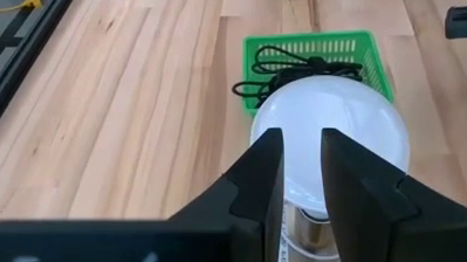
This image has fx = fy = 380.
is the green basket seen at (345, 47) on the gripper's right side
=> Yes.
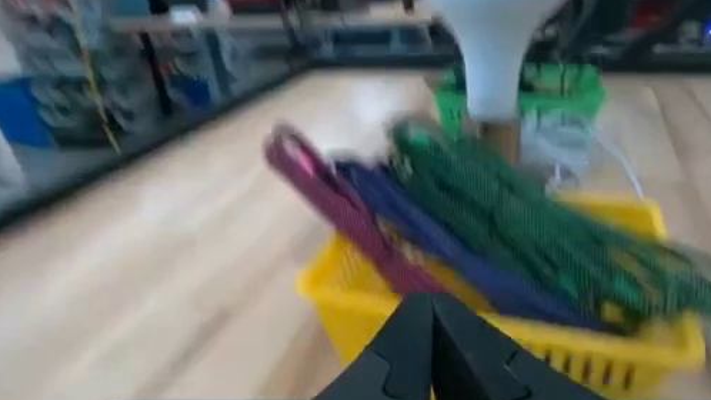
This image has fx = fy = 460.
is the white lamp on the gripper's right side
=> Yes.
